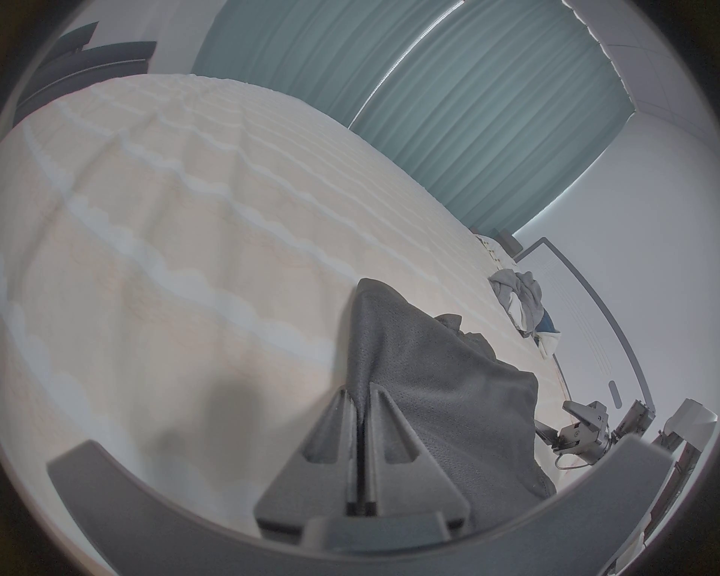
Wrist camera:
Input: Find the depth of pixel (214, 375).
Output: Somewhere near 0.06 m.
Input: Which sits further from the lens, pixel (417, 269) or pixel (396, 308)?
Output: The farther one is pixel (417, 269).
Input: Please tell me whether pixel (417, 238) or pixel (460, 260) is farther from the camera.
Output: Probably pixel (460, 260).
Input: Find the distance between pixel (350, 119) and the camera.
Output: About 1.13 m.
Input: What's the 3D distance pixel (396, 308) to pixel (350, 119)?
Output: About 1.59 m apart.
